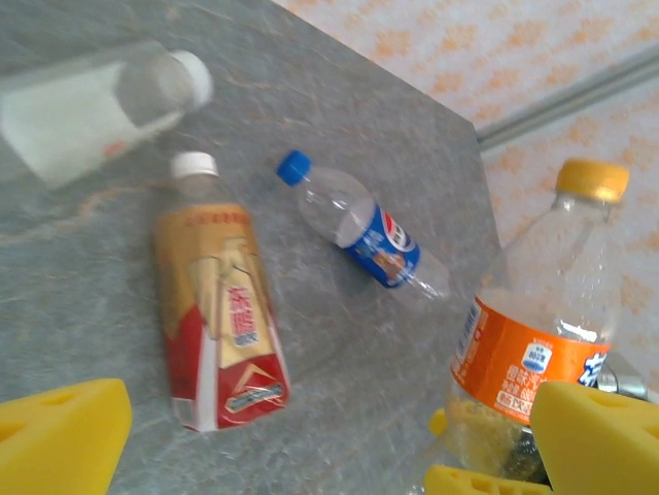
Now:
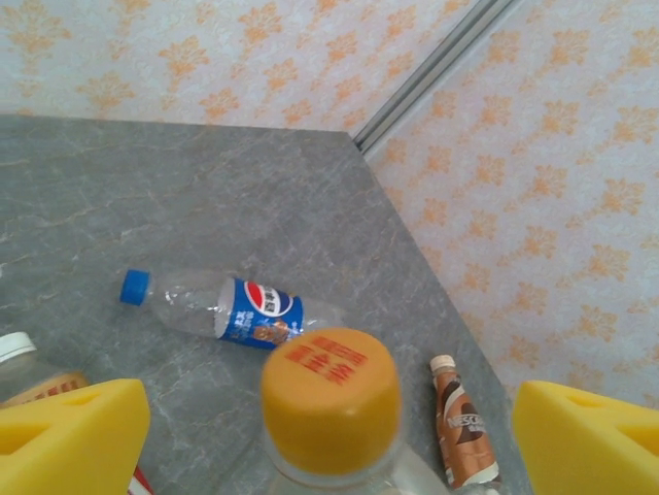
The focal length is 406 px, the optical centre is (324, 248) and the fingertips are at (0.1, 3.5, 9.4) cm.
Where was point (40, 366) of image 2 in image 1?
[216, 192]
